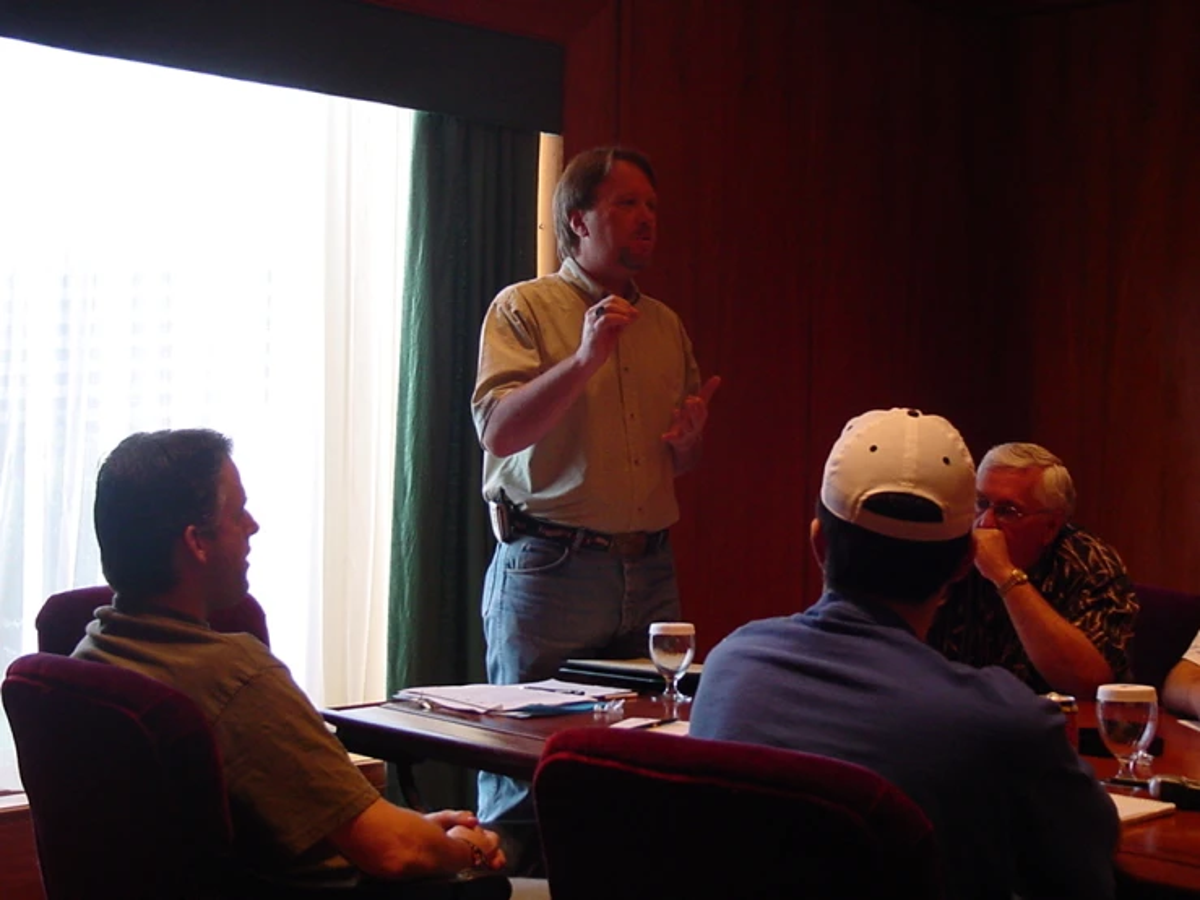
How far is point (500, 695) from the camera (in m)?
2.506
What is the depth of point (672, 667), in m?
2.459
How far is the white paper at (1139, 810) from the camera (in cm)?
180.7
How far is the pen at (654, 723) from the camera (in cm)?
227.7
